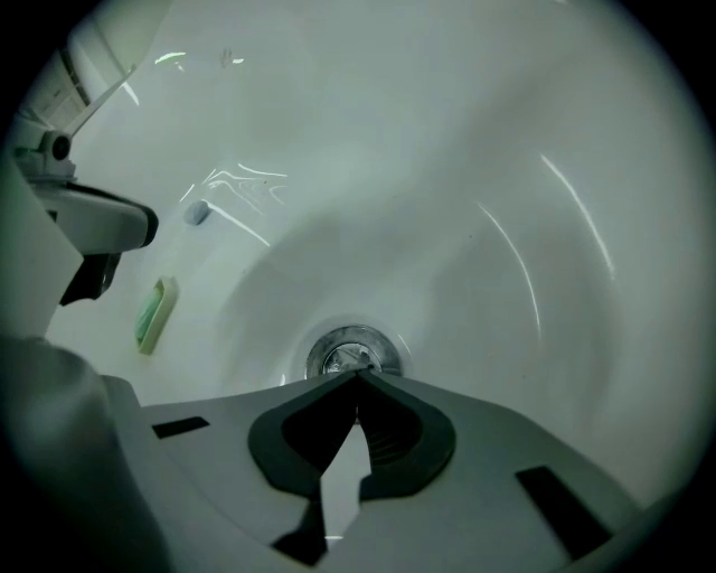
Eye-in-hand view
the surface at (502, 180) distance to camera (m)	0.220
